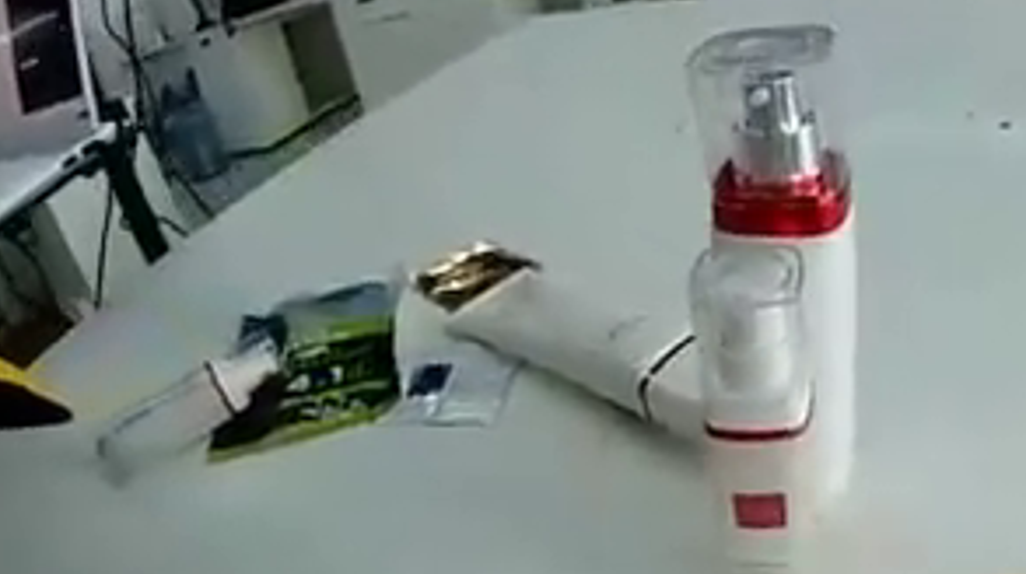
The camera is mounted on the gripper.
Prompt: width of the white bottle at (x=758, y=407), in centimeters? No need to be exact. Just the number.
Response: 3

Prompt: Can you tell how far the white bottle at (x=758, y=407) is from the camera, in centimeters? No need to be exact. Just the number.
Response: 18

